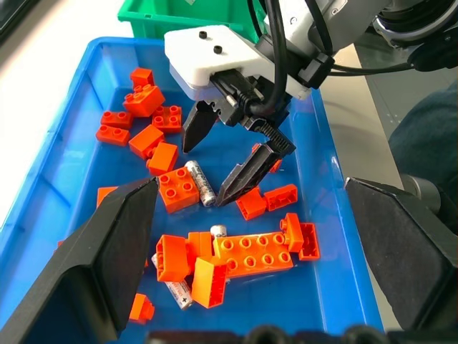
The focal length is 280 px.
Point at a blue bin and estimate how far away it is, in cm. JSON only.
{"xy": [325, 294], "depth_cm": 19.9}
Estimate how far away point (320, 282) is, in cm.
20.8
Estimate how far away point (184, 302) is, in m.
0.187
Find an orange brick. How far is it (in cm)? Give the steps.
Location: (179, 191)
Endpoints: (171, 171), (184, 207)
Span in the image = sqrt((184 - 171)^2 + (207 - 171)^2) = 38 px
Real span: about 3.2 cm
Depth = focal length * real span / span in the image = 280 * 3.2 / 38 = 23.6 cm
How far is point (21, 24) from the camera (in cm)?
36.5
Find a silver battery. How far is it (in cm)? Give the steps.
Location: (207, 195)
Endpoints: (189, 160), (211, 204)
Span in the image = sqrt((211 - 189)^2 + (204 - 160)^2) = 49 px
Real span: about 4.4 cm
Depth = focal length * real span / span in the image = 280 * 4.4 / 49 = 25.1 cm
